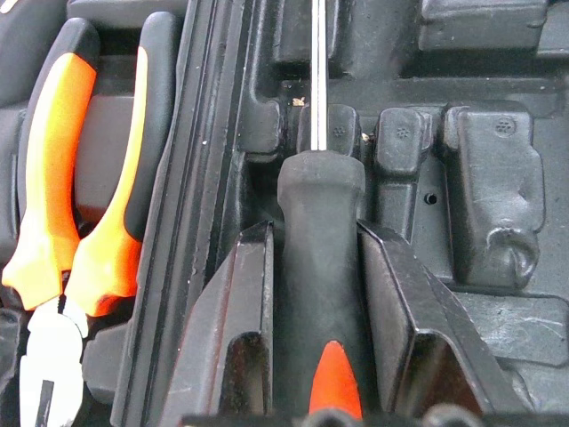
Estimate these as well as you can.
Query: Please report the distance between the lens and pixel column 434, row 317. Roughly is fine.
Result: ~6 centimetres
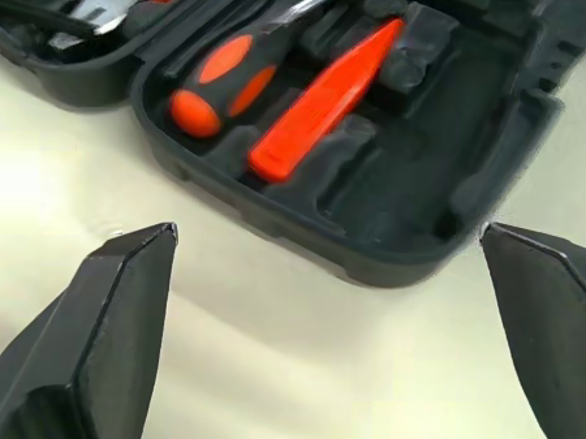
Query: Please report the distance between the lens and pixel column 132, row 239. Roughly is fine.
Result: ~9 centimetres
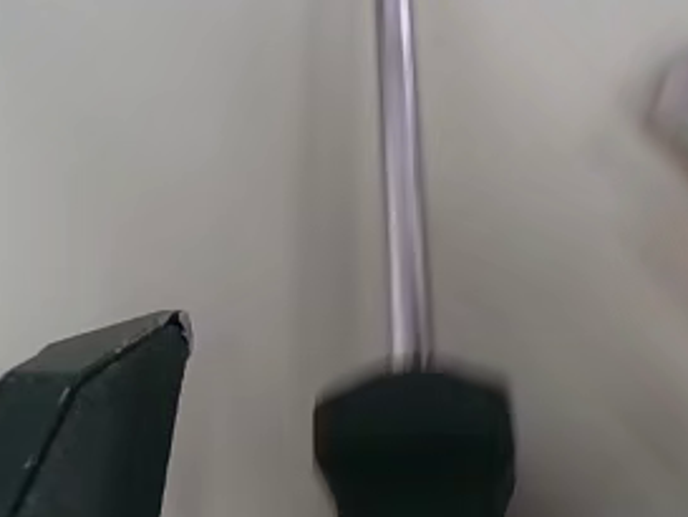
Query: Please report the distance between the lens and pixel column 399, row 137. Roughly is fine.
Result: ~14 centimetres
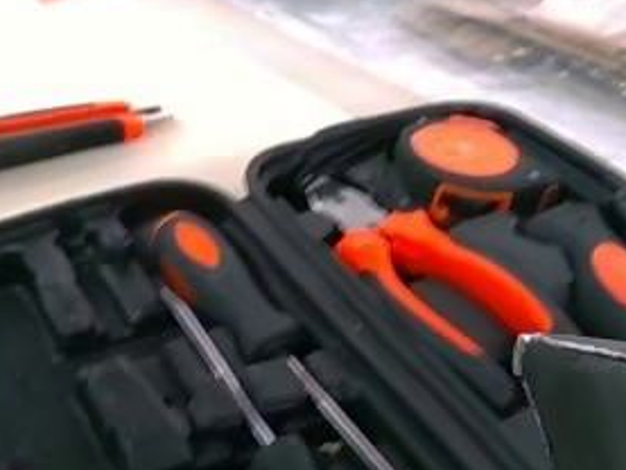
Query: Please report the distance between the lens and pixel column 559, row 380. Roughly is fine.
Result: ~10 centimetres
